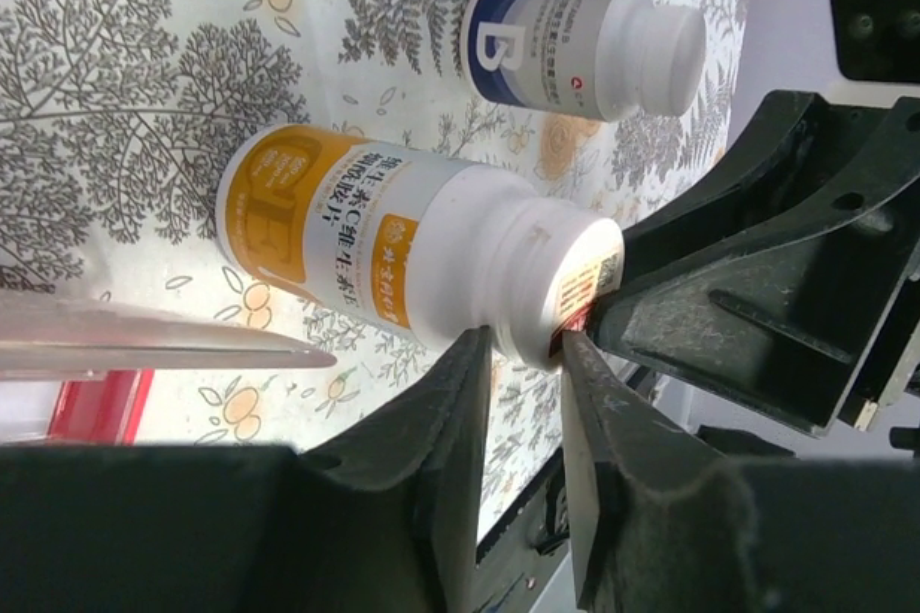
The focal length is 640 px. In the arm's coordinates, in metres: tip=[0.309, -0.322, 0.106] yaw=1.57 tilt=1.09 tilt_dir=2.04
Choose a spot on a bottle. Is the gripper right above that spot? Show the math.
Bottle: pixel (410, 236)
Going straight down, the gripper lands at: (521, 342)
Gap right in the picture: about -0.004 m
Gap up in the picture: about 0.022 m
Picture right, in the arm's axes = (cos(yaw), sin(yaw)) = (cos(1.57), sin(1.57)) = (0.001, 1.000)
Picture up, in the arm's axes = (-sin(yaw), cos(yaw)) = (-1.000, 0.001)
Move = gap right * picture right + gap up * picture up = -0.004 * (0.001, 1.000) + 0.022 * (-1.000, 0.001) = (-0.022, -0.004) m
Target = tip + move = (0.309, -0.322) + (-0.022, -0.004) = (0.287, -0.326) m
Distance to move = sqrt((-0.022)^2 + (-0.004)^2) = 0.022 m
Lined up (within 0.02 m)? 0.022 >= 0.02, so no
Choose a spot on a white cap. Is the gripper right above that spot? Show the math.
White cap: pixel (674, 35)
Going straight down, the gripper lands at: (521, 342)
Gap right in the picture: about 0.118 m
Gap up in the picture: about 0.055 m
Picture right, in the arm's axes = (cos(yaw), sin(yaw)) = (cos(1.57), sin(1.57)) = (0.001, 1.000)
Picture up, in the arm's axes = (-sin(yaw), cos(yaw)) = (-1.000, 0.001)
Move = gap right * picture right + gap up * picture up = 0.118 * (0.001, 1.000) + 0.055 * (-1.000, 0.001) = (-0.055, 0.118) m
Target = tip + move = (0.309, -0.322) + (-0.055, 0.118) = (0.254, -0.204) m
Distance to move = sqrt((-0.055)^2 + 0.118^2) = 0.130 m
Lined up (within 0.02 m)? 0.130 >= 0.02, so no
